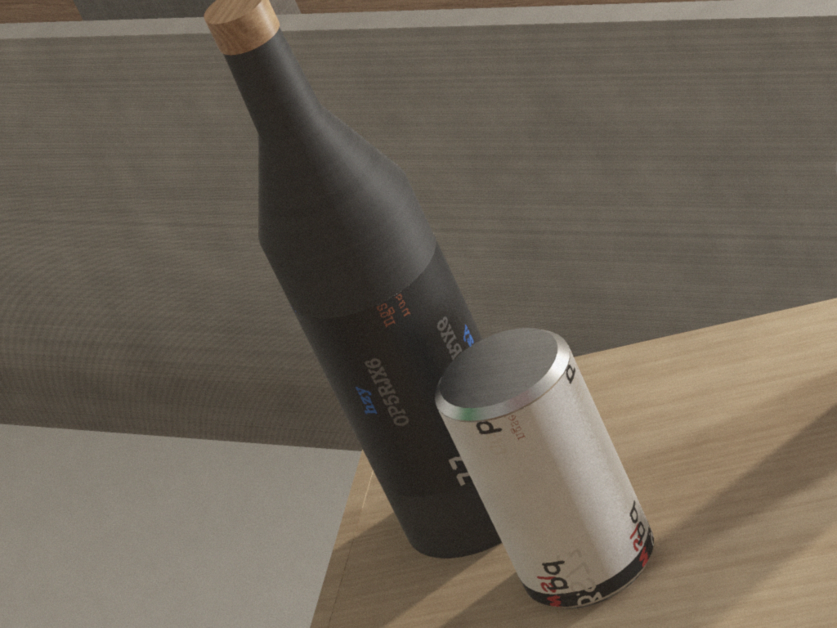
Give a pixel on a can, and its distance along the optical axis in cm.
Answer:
(545, 468), 153.2 cm

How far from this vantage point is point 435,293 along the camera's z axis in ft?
5.212

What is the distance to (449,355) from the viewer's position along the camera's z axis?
1600mm

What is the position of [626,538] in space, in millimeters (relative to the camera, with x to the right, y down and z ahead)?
(96, 104, 1567)

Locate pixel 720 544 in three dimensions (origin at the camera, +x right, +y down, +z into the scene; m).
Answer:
(0.141, 0.107, 1.578)

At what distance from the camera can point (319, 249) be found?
1557mm

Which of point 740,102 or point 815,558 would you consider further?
point 740,102

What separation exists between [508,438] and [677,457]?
0.152 meters

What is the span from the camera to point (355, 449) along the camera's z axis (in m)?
2.552

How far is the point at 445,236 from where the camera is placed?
7.652 feet

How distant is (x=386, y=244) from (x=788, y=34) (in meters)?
0.547

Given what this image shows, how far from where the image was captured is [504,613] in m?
1.600

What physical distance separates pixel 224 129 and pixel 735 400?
0.794 metres

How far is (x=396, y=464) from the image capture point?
5.334 ft

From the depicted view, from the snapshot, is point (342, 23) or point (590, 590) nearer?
point (590, 590)

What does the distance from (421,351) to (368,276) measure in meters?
0.049

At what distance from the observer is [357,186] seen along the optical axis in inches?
61.27

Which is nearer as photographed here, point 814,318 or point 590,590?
point 590,590
